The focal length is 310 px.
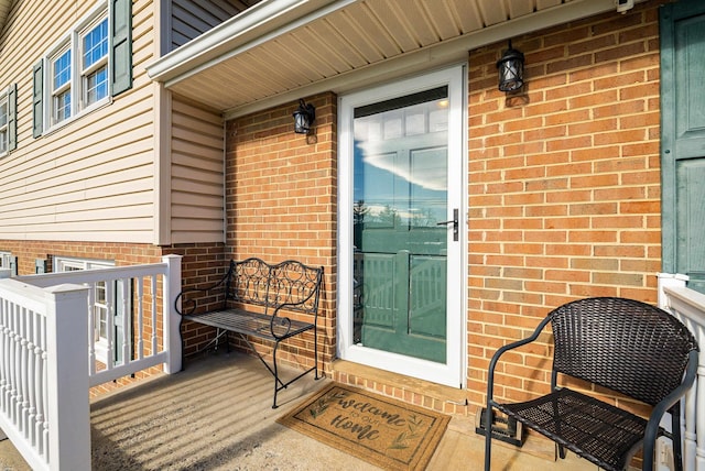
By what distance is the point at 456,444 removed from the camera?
1.75m

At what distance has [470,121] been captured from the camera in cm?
203

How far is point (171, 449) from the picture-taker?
1.73 meters

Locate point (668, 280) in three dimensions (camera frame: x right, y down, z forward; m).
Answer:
(1.50, 0.21, 1.47)

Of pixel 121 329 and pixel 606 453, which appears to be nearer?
pixel 606 453

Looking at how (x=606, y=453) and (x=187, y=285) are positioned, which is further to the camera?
(x=187, y=285)

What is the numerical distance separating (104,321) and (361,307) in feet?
12.2

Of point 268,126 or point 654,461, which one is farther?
point 268,126

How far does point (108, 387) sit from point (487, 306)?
4037 mm

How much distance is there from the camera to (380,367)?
8.02ft

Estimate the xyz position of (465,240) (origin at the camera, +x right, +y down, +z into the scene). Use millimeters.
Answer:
(767, 34, 2107)

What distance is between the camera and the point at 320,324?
2639 mm

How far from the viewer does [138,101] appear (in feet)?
9.74

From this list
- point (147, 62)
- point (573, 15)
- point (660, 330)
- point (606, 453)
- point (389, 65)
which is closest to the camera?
point (606, 453)

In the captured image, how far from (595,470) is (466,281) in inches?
43.7

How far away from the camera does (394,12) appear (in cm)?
176

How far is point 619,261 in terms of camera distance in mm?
1627

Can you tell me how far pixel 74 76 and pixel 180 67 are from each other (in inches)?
98.9

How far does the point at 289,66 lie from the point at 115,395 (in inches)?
108

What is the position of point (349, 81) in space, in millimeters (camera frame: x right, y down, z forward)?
(-22, -1212, 2447)

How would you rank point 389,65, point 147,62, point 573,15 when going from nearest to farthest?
point 573,15
point 389,65
point 147,62

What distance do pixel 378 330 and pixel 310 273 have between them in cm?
75

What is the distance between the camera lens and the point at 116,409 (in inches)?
82.3
